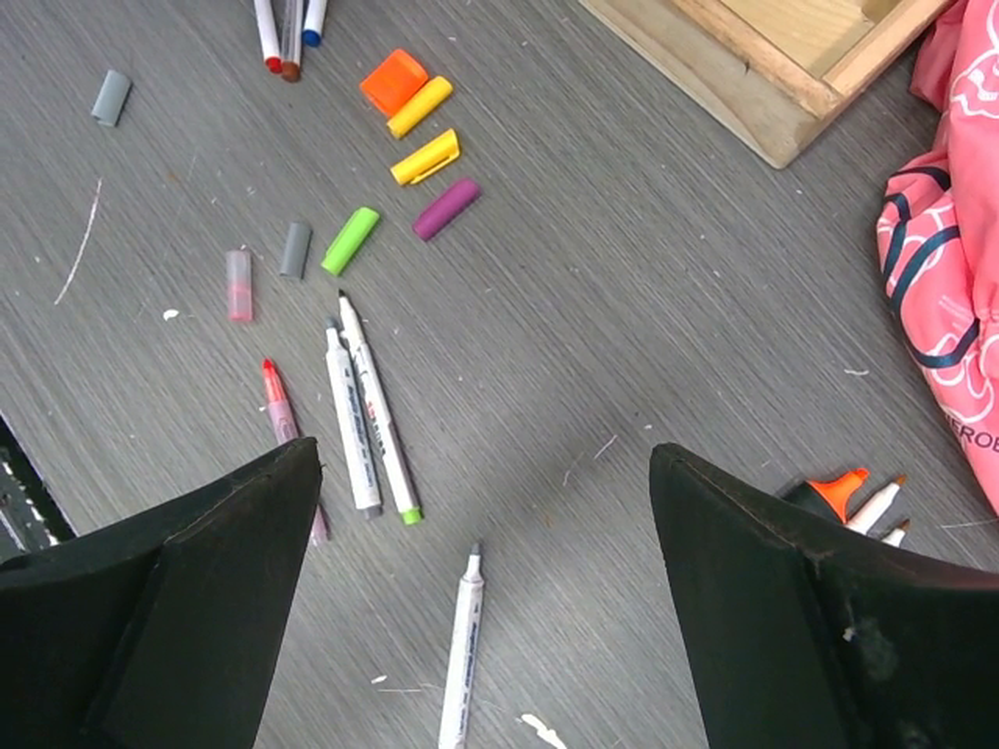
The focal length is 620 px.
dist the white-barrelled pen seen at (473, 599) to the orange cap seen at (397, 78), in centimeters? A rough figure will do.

Looks like 29 cm.

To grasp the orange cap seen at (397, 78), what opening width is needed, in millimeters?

Maybe 34 mm.

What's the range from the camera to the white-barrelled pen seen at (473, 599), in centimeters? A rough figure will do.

About 31 cm from the camera.

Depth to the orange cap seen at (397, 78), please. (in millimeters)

It's 343 mm away.

